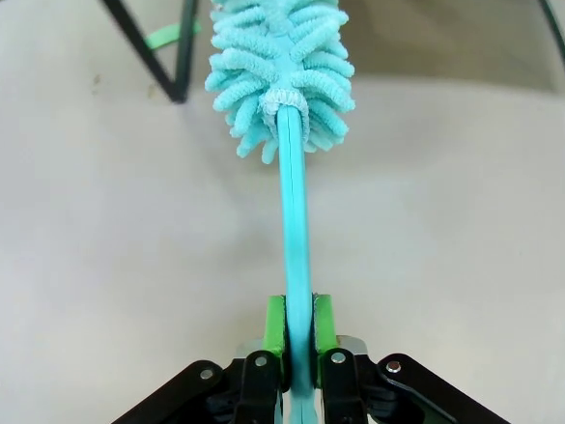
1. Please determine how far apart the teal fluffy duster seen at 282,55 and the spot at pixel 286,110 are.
My estimate is 25 mm.
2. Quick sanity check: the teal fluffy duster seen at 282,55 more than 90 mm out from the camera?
yes
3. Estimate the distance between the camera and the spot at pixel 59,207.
It's 256 mm away.
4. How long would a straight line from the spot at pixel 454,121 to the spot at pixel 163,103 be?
Around 240 mm, point to point.
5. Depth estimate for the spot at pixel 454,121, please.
Roughly 262 mm from the viewpoint.
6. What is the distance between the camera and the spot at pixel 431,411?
I'd say 80 mm.
